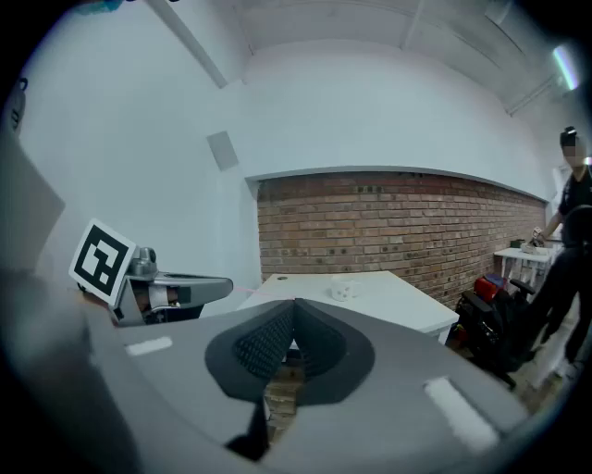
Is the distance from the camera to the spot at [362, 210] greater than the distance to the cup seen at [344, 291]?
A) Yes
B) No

A

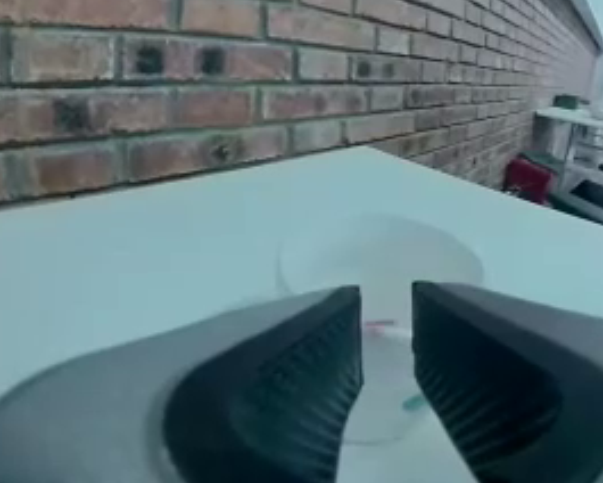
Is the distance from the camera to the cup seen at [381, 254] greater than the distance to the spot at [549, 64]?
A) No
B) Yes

A

